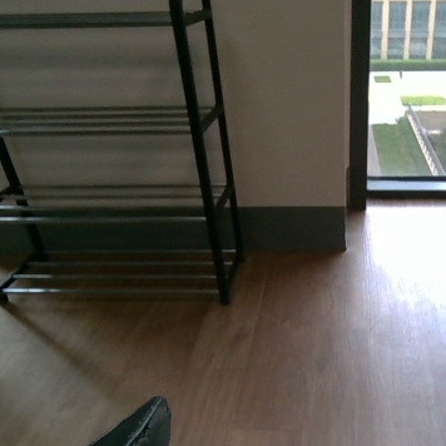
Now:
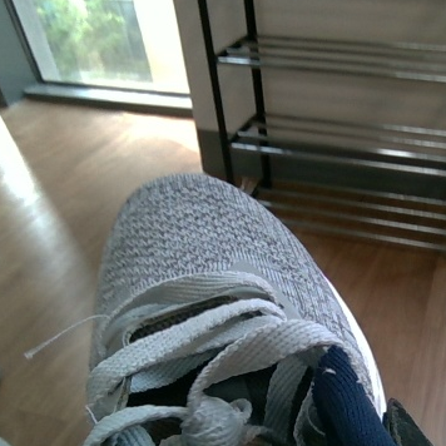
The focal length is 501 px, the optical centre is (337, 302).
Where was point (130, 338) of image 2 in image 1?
out of view
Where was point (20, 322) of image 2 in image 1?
out of view
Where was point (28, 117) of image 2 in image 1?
out of view
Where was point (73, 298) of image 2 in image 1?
out of view
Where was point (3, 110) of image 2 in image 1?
out of view
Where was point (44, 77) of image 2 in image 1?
out of view
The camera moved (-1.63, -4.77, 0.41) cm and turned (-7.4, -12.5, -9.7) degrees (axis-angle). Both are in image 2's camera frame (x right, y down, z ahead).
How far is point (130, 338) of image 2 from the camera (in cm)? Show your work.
Match in image 1: out of view, so can't triangulate
Depth ≈ 13.5 cm
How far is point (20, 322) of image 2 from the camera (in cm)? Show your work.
Match in image 1: out of view, so can't triangulate
Depth ≈ 90.0 cm
